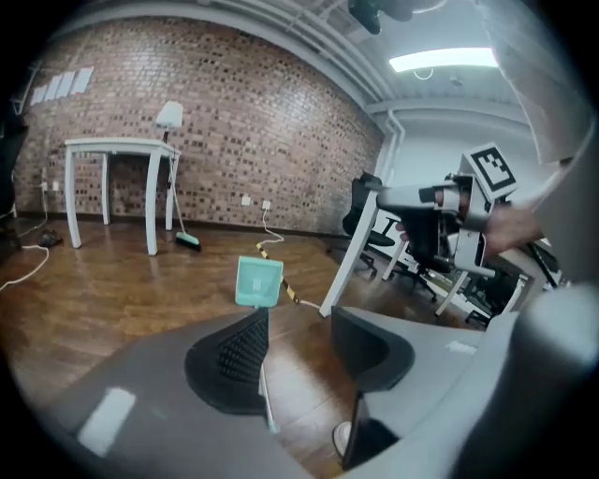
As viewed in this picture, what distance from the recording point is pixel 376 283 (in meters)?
1.302

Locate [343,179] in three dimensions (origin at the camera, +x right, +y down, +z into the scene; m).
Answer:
(0.712, -0.952, 2.106)

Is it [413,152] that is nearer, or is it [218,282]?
[218,282]

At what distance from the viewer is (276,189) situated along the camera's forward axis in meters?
1.625

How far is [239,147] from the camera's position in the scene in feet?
3.987

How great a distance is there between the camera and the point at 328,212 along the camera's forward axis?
223.5cm

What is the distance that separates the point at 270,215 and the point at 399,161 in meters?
2.427

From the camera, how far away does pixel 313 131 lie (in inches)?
60.09

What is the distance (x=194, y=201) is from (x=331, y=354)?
163.1 cm

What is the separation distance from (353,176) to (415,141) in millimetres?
1352

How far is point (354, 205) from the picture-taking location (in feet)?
5.203

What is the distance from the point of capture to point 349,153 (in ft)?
6.439

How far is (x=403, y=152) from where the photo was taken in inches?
76.23

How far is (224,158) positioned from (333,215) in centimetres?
179.6

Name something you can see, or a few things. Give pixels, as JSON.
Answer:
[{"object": "wall", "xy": [187, 121]}]

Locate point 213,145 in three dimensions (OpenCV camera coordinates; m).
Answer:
(-0.808, -0.889, 1.082)

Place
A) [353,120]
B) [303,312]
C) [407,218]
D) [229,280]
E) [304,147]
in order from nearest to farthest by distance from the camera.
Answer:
[407,218] → [303,312] → [229,280] → [304,147] → [353,120]

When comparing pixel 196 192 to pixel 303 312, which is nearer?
pixel 303 312
